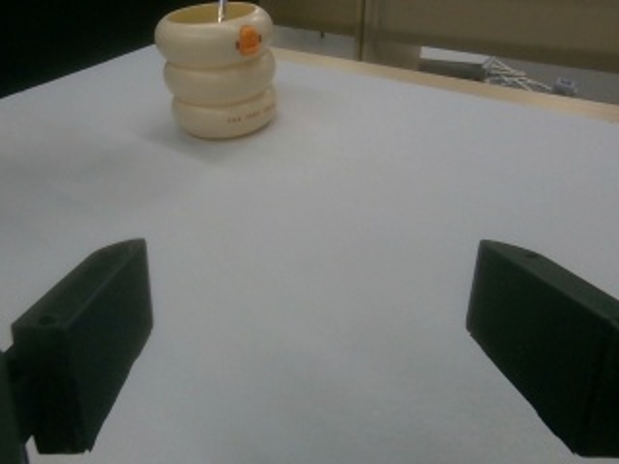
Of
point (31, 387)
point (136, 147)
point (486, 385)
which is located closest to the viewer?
point (31, 387)

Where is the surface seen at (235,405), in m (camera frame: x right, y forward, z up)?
(-0.034, 0.188, -0.079)

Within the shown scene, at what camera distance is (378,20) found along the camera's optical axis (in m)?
1.63

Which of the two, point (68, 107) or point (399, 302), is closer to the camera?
point (399, 302)

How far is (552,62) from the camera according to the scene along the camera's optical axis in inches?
60.14

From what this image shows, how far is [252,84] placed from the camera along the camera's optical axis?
14.11 inches

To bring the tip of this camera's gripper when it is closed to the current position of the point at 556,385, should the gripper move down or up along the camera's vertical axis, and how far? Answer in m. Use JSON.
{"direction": "down", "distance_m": 0.021}

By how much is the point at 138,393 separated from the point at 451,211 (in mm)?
226

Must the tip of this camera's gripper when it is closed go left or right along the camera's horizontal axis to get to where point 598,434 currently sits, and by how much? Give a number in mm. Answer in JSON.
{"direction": "right", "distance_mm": 50}

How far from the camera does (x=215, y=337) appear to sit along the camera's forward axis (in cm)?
21.7

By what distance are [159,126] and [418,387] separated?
34.1 centimetres

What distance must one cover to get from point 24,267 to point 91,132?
0.637ft

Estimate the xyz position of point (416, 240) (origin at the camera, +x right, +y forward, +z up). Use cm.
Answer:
(6.7, 27.5, -0.6)

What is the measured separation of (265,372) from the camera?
20.2 cm

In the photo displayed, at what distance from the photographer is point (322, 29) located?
1729 millimetres

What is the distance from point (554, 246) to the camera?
0.27m

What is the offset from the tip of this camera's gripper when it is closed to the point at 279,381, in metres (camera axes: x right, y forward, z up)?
(-0.013, 0.085, -0.064)

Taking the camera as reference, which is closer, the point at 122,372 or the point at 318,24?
the point at 122,372

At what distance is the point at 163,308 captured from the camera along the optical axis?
23.1 cm

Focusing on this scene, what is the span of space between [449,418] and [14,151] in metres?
0.42

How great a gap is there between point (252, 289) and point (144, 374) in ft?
0.24

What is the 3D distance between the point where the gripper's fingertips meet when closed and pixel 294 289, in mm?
134

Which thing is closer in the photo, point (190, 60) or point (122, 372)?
point (122, 372)

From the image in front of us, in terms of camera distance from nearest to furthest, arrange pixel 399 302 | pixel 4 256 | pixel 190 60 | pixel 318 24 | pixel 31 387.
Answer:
pixel 31 387 < pixel 399 302 < pixel 4 256 < pixel 190 60 < pixel 318 24

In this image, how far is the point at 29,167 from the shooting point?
0.35m

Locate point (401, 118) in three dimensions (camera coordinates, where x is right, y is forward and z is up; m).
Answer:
(0.086, 0.410, 0.108)

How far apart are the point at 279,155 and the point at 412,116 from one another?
0.14 meters
